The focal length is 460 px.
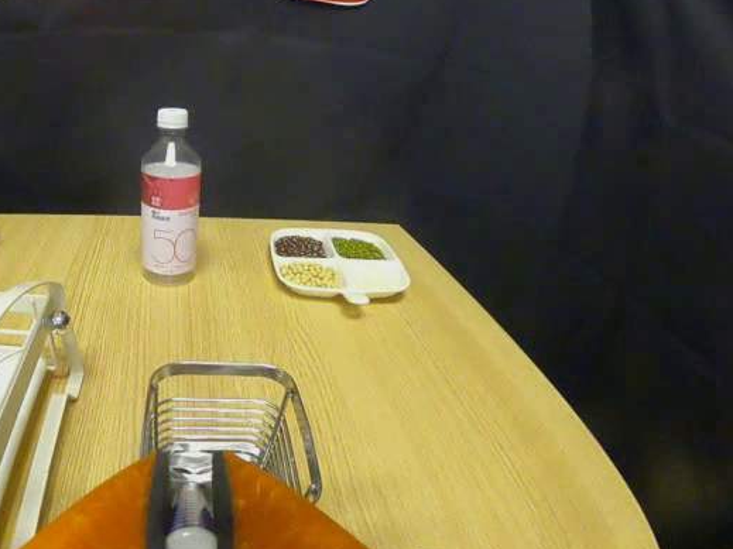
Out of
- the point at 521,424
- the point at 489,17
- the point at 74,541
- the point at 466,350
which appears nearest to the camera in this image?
the point at 74,541

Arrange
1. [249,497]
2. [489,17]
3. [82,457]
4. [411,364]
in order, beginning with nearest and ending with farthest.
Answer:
[249,497] < [82,457] < [411,364] < [489,17]

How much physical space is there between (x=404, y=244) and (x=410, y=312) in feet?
0.610

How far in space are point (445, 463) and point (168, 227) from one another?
0.320 metres

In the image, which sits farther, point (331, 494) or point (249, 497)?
point (331, 494)

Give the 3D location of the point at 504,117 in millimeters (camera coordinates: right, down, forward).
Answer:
(253, -284, 713)

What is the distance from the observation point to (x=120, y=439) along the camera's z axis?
0.781 ft

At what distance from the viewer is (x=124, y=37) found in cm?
48.4

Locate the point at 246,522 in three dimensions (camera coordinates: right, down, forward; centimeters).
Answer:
(-2.4, 7.1, 9.7)

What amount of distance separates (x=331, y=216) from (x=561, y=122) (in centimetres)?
46.1

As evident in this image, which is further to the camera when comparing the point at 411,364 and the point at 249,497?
the point at 411,364

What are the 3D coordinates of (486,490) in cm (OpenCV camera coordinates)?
(9.5, 15.8, 27.3)

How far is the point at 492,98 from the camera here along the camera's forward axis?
0.694m

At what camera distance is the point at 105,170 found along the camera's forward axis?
569mm

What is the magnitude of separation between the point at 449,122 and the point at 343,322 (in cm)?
45.8

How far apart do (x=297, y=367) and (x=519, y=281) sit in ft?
2.049

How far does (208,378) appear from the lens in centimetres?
31.4

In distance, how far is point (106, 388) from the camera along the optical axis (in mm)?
273

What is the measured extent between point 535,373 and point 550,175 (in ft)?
1.624

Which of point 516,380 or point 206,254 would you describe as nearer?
point 516,380

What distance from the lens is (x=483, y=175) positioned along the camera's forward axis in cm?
75.5

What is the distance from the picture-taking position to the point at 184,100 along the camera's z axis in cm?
56.1

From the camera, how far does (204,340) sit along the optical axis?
13.93 inches
